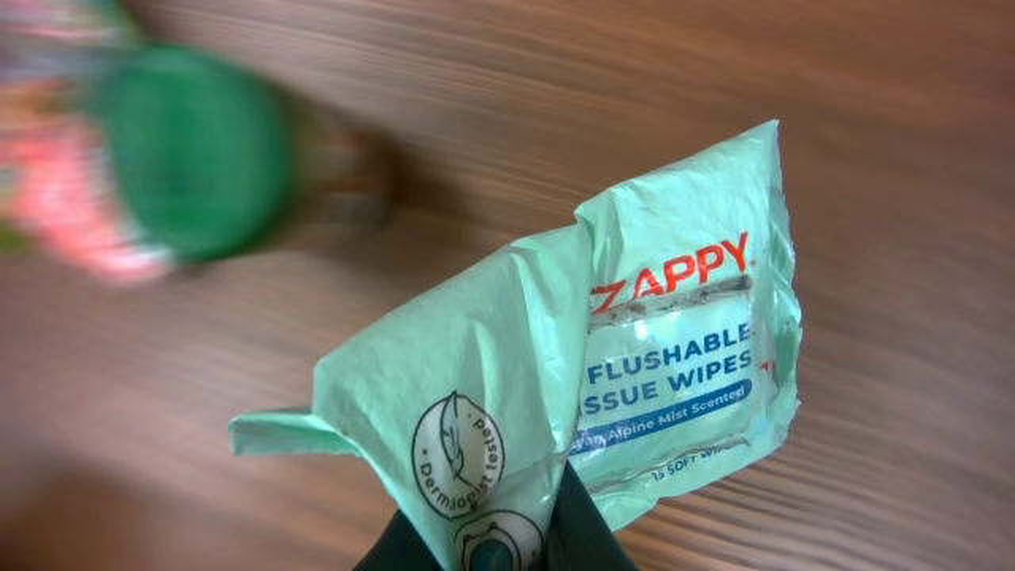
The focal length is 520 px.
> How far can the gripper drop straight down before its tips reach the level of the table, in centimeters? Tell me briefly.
I'd estimate 13 cm.
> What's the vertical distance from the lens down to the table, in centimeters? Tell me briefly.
The camera is at 22 cm.
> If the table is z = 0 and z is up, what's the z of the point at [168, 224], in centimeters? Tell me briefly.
Its height is 8 cm.
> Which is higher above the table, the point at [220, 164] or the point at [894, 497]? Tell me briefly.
It's the point at [220, 164].
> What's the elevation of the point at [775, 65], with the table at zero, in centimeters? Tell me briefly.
Its height is 0 cm.
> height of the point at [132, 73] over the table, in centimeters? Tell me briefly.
It's 9 cm up.
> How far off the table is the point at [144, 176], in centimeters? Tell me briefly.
It's 8 cm up.
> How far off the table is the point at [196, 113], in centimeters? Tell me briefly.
It's 8 cm up.
